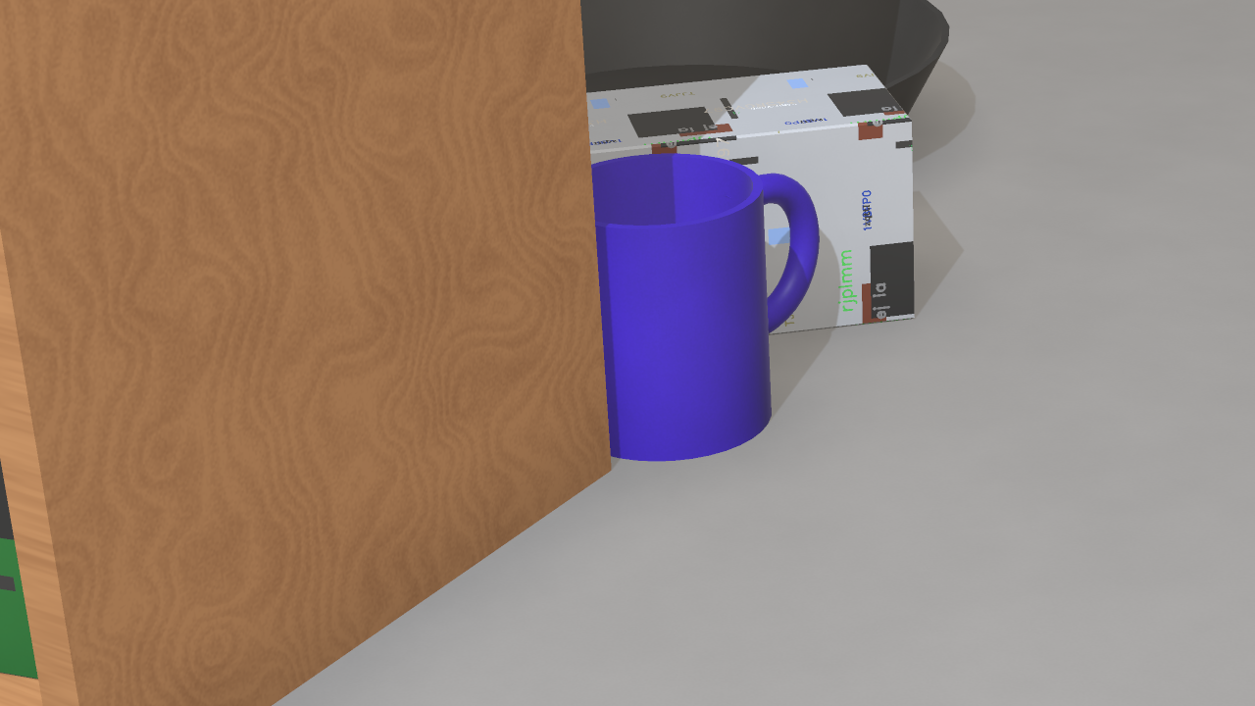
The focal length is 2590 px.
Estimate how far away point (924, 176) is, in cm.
103.4
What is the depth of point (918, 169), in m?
1.043
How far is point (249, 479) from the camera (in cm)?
66.7
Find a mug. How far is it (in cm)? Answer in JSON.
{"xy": [692, 299], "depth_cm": 79.2}
